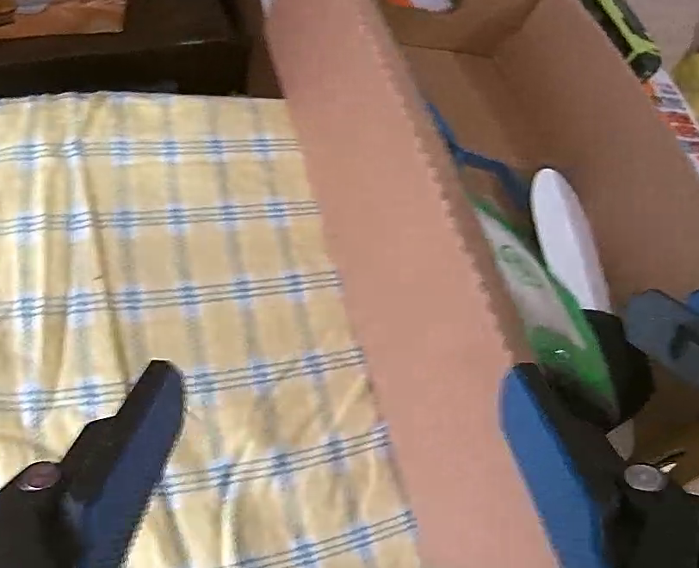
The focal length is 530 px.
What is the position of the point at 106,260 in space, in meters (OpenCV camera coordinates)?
(-0.127, -0.010, 0.258)

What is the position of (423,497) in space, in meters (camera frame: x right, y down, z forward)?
(0.036, 0.107, 0.248)

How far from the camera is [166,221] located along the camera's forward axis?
0.920 ft

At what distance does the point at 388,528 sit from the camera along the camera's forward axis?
0.25 metres

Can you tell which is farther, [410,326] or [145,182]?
[145,182]

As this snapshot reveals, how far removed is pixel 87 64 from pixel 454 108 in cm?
42.6

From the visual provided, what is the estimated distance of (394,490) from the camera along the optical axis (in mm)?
263

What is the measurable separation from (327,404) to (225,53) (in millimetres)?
508

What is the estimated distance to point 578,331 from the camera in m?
0.28

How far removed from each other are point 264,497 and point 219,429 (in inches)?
1.58

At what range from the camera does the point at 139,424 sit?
8.8 centimetres

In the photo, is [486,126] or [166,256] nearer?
[166,256]

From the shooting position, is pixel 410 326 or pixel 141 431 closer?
pixel 141 431

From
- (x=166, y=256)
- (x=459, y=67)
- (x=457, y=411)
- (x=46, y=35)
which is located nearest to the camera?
(x=457, y=411)

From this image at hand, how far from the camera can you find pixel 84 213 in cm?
26.2

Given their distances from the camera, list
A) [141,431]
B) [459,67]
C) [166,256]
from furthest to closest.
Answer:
[459,67] → [166,256] → [141,431]

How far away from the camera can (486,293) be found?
192mm

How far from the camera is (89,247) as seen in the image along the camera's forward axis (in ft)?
0.84

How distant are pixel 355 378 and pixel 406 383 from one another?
4.1 centimetres

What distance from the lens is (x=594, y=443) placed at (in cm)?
8.6

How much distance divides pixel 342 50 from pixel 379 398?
7.37 inches

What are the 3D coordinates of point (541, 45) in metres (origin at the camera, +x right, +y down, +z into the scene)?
(0.172, -0.207, 0.415)

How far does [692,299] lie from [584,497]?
0.18m
